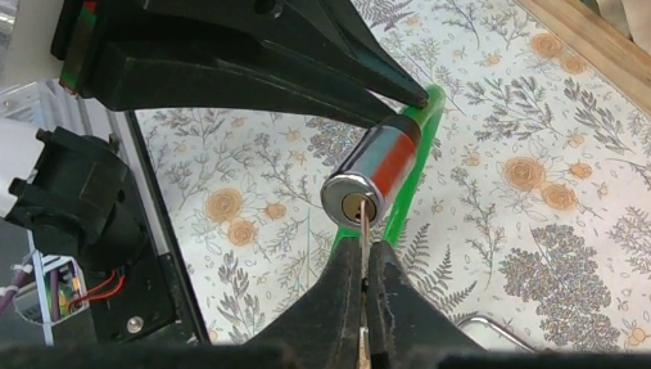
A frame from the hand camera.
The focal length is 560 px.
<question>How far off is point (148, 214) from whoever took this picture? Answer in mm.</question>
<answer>585 mm.</answer>
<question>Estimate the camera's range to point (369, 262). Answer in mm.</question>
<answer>124 mm.</answer>
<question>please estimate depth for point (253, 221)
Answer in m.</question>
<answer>0.559 m.</answer>
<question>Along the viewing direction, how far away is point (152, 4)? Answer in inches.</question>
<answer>6.5 in.</answer>
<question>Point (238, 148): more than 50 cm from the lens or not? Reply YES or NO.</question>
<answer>YES.</answer>
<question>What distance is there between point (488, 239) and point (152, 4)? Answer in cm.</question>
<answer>40.8 cm.</answer>
